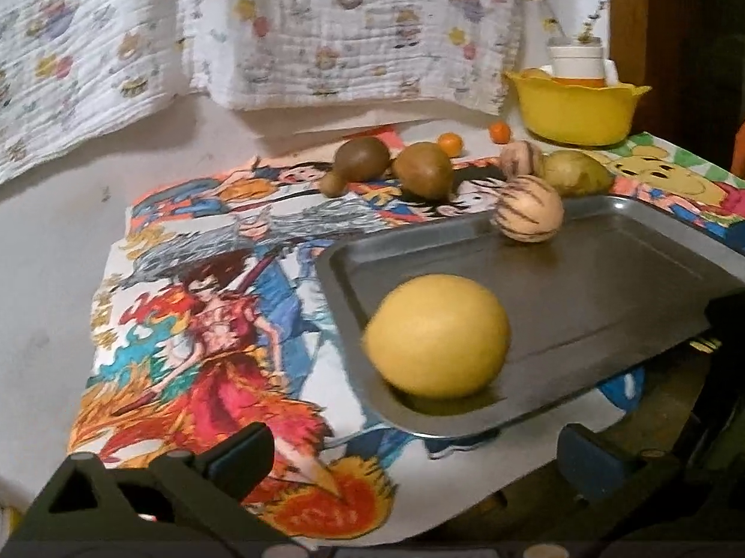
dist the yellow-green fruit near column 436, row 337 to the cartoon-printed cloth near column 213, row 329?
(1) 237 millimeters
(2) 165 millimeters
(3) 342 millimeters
2
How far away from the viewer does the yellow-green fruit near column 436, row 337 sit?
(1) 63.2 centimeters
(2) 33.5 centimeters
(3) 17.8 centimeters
3
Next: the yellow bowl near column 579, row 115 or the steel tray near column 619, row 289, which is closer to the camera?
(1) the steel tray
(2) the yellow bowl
1
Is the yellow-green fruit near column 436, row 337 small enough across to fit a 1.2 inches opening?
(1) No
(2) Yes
1
